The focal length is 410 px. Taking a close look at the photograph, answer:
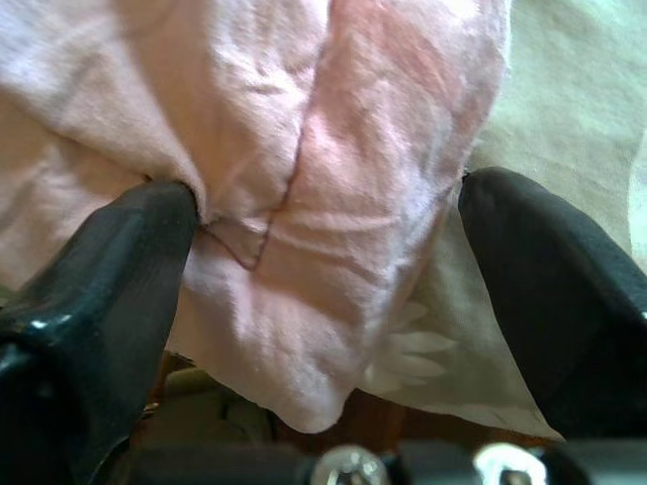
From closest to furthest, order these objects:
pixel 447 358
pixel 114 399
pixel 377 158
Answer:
pixel 114 399, pixel 377 158, pixel 447 358

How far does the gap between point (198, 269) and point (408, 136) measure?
0.195 ft

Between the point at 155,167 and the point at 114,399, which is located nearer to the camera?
the point at 114,399

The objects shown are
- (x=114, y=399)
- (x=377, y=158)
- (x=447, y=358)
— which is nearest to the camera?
(x=114, y=399)

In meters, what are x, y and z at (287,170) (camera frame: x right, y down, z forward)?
(-0.007, -0.015, 0.087)

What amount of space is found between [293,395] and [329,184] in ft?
0.176

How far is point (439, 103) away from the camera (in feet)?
0.281

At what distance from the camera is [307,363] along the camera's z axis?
10.0cm

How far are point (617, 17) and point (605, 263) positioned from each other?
90mm

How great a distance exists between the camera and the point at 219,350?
3.95 inches

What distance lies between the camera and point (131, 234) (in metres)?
0.066

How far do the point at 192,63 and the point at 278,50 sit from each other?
18mm

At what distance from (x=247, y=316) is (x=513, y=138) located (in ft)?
0.269

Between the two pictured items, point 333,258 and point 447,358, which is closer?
point 333,258

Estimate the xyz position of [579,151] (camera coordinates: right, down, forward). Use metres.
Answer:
(0.068, -0.023, 0.105)

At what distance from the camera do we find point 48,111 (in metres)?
0.084

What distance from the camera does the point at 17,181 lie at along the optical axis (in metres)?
0.093

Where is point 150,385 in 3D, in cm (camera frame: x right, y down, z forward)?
(-3.2, 2.7, 7.5)

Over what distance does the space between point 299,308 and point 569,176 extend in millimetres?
78

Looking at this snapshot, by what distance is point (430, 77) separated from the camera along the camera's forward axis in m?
0.084

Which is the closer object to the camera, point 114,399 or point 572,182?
point 114,399

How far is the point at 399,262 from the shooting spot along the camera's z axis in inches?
3.74

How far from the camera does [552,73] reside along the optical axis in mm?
105
